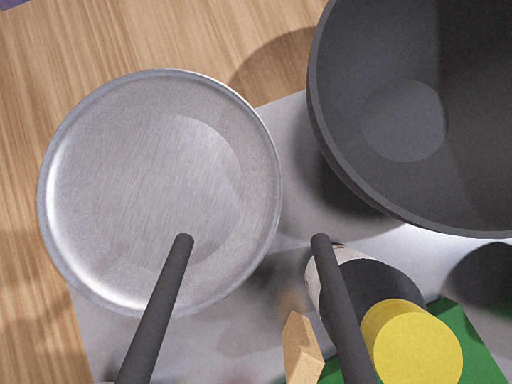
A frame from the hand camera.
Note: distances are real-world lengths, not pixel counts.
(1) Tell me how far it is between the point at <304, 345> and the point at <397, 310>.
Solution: 7.8 centimetres
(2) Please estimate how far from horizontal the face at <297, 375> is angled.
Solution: 1 degree
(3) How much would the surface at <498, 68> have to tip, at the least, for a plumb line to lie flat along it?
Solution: 49 degrees
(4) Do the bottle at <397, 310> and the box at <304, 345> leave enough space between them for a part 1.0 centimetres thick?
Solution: Yes
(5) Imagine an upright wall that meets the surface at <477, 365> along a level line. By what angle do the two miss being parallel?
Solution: 90 degrees
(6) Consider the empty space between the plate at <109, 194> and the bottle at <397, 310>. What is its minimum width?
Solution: 3.2 centimetres
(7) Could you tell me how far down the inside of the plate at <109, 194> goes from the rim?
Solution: 1.8 centimetres
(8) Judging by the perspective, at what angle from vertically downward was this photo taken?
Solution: 6 degrees
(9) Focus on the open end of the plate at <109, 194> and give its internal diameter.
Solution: 19.8 centimetres
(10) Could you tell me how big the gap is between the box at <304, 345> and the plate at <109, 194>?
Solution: 4.5 centimetres
